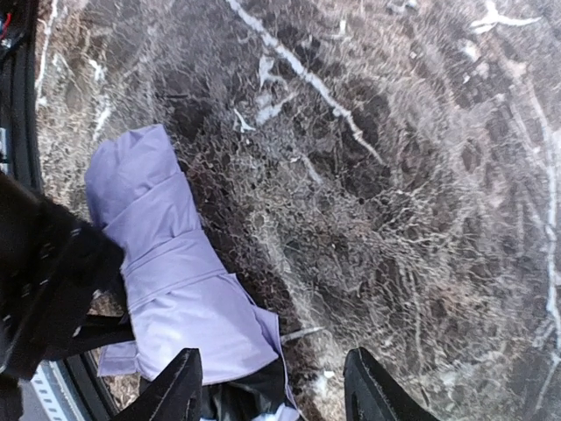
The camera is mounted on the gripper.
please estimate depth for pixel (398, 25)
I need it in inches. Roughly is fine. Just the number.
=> 6
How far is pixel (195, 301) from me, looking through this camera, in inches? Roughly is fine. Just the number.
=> 5
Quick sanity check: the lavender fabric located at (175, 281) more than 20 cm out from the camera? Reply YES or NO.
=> NO
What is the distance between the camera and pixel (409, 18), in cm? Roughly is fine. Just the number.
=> 15
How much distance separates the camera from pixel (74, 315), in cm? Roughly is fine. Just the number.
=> 8
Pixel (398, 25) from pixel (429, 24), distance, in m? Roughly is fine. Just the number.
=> 0.02
